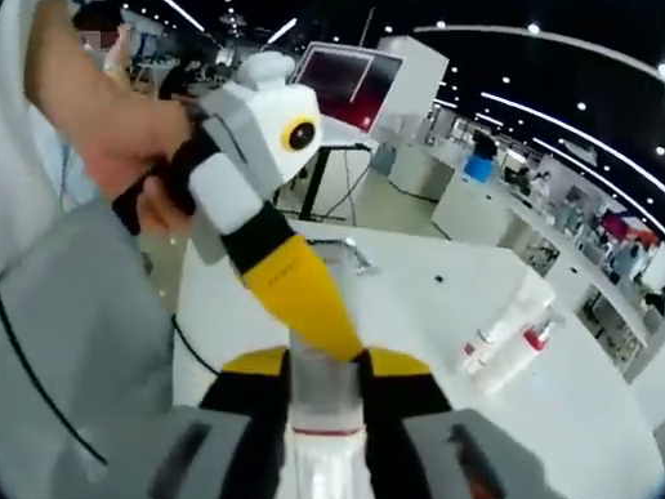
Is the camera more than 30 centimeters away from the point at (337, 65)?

yes

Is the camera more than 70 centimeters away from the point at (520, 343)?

no

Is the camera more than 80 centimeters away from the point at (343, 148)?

no

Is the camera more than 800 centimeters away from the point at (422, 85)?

no

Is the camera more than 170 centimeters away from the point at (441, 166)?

yes

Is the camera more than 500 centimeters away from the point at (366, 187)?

no

